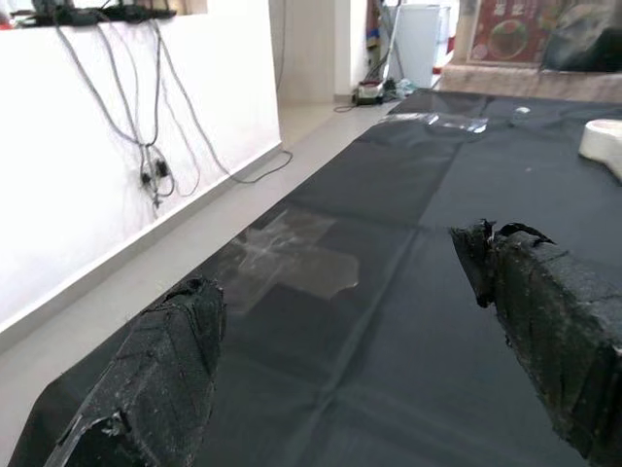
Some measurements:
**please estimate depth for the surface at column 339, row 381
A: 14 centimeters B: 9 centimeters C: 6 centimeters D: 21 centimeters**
D: 21 centimeters

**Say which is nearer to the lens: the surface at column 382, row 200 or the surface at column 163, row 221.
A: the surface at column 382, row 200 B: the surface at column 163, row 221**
A: the surface at column 382, row 200

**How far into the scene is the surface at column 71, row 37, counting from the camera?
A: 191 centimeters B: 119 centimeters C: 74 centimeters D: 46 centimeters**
B: 119 centimeters

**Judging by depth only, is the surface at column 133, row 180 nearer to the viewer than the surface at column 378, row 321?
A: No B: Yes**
A: No

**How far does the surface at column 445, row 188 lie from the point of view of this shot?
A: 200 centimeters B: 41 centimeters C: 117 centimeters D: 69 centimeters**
B: 41 centimeters

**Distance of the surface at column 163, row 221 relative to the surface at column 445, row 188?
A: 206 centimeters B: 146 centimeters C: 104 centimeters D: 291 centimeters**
B: 146 centimeters

